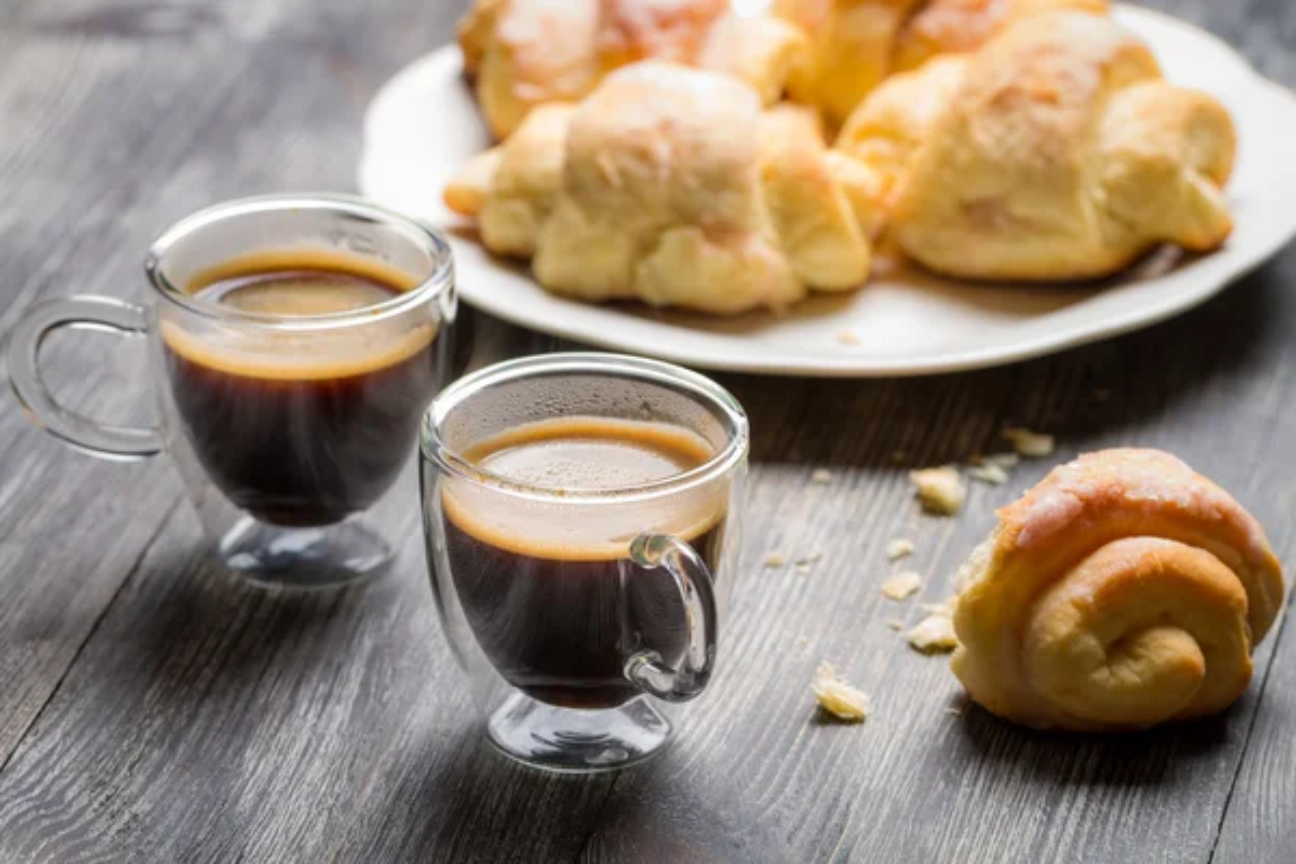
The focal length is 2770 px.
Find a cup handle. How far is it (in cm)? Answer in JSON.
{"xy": [694, 621], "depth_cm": 49.8}
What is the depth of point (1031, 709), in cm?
53.6
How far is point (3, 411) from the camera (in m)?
0.652
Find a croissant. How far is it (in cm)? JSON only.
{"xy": [675, 195], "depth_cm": 68.5}
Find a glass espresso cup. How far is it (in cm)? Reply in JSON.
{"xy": [582, 545], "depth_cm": 50.1}
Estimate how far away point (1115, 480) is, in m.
0.534
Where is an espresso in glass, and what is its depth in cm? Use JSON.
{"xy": [575, 577], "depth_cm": 50.3}
